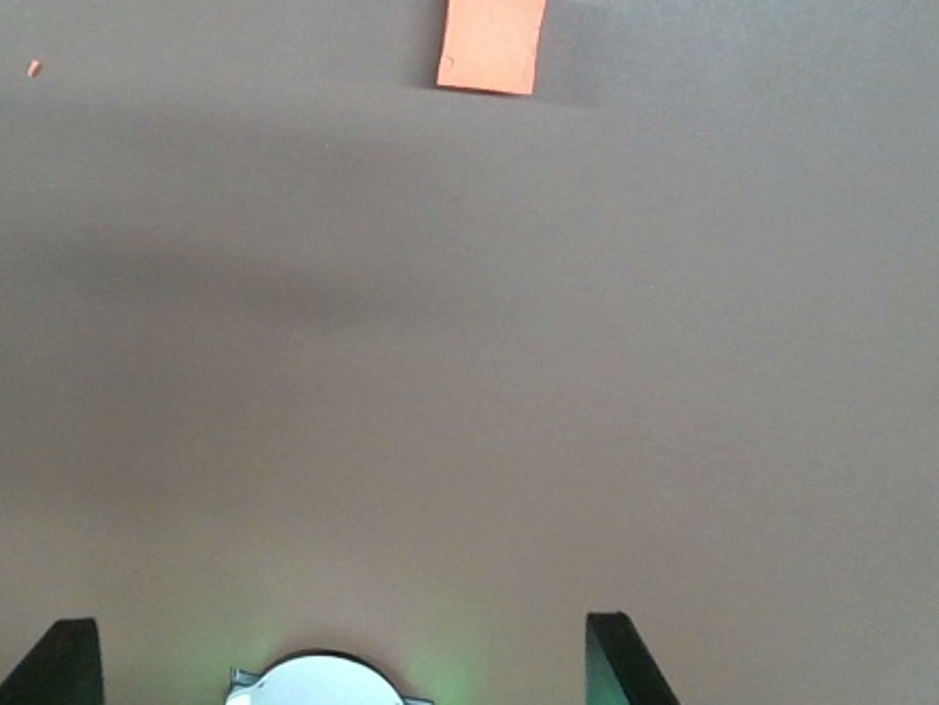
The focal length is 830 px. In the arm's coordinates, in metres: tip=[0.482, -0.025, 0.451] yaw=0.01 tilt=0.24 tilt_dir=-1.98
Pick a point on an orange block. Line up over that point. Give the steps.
Orange block: pixel (490, 45)
Spot straight below the gripper: (441, 198)
Offset right in the picture ≈ 0.032 m
Offset up in the picture ≈ 0.106 m
Picture right, in the arm's axes = (cos(yaw), sin(yaw)) = (cos(0.01), sin(0.01)) = (1.000, 0.010)
Picture up, in the arm's axes = (-sin(yaw), cos(yaw)) = (-0.010, 1.000)
Move = offset right × picture right + offset up × picture up = 0.032 × (1.000, 0.010) + 0.106 × (-0.010, 1.000) = (0.031, 0.106) m
Goal = tip + move = (0.482, -0.025) + (0.031, 0.106) = (0.513, 0.081) m
Distance to move = √(0.031² + 0.106²) = 0.110 m
Already lined up (within 0.02 m)? 0.110 ≥ 0.02, so no
